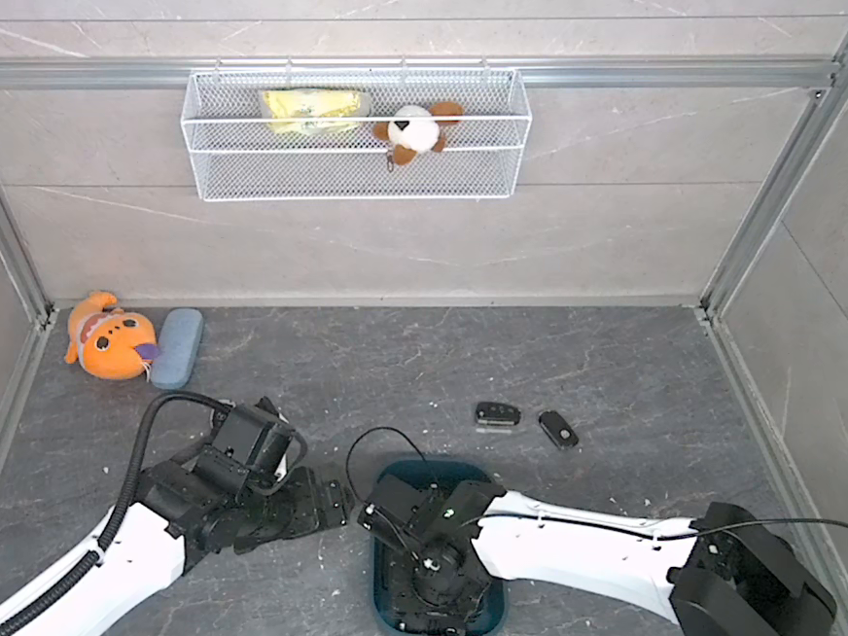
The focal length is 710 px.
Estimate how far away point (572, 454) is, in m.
1.043
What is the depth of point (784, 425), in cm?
111.1
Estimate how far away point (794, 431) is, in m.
1.097
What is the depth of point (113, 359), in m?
1.074
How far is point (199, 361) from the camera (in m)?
1.150
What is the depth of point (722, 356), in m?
1.209
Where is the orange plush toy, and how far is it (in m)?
(107, 340), 1.071 m
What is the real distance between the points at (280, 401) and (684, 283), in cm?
74.7
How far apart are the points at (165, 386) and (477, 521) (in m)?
0.628
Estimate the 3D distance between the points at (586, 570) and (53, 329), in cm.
98.7
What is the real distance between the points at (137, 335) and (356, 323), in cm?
36.0
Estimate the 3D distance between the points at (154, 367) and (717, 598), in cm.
84.3
